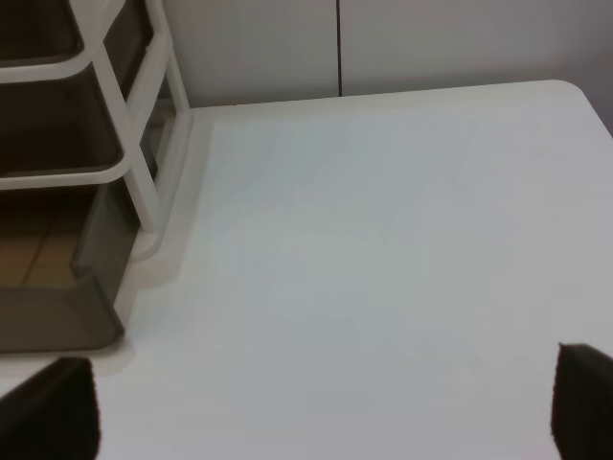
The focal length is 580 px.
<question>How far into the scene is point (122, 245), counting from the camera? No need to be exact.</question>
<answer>The camera is 52 centimetres from point (122, 245).</answer>
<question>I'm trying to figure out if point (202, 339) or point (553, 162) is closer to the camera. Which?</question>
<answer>Going with point (202, 339).</answer>
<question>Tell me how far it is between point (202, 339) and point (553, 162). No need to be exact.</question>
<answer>About 40 centimetres apart.</answer>
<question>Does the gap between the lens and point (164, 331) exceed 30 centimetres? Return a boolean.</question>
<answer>true</answer>
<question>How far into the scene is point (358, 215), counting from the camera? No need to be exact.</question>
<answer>Somewhere near 58 centimetres.</answer>
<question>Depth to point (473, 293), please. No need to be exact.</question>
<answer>Estimated at 51 centimetres.</answer>
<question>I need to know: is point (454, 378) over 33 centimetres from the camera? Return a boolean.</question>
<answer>true</answer>
